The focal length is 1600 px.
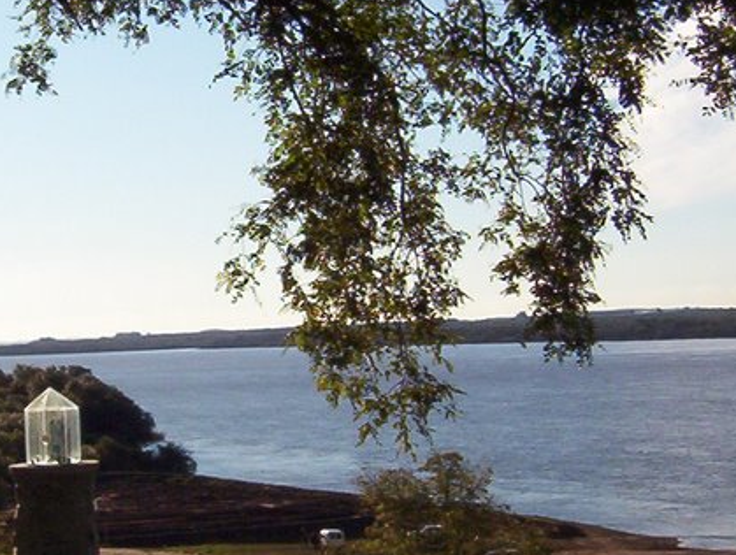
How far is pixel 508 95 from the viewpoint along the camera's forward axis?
9850mm

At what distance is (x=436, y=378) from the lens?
34.8 ft

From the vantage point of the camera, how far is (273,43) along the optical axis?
11278mm

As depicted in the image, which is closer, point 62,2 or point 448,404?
point 448,404

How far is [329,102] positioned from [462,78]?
3.41 ft

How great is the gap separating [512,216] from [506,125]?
609 mm

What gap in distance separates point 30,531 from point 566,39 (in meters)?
7.41

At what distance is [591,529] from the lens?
46.6 metres

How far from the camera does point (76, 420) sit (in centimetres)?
1383

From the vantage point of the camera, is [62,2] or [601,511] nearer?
[62,2]

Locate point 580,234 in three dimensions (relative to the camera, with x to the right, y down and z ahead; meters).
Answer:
(1.17, -0.24, 9.06)

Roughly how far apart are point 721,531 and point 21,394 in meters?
25.5

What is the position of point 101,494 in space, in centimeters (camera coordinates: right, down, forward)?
(-824, 672, 4879)

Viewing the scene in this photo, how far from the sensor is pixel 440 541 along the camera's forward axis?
29.1m

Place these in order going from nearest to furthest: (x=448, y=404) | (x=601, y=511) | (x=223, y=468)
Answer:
(x=448, y=404) → (x=601, y=511) → (x=223, y=468)

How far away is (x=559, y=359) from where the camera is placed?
9.37 meters

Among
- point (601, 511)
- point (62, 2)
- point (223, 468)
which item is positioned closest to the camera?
point (62, 2)

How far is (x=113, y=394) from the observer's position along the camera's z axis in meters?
67.3

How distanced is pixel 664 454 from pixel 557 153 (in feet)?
230

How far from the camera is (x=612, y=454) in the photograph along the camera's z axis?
259 feet

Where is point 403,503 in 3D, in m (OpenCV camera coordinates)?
(0.64, 4.22, 30.03)

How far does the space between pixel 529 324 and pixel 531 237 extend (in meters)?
0.60
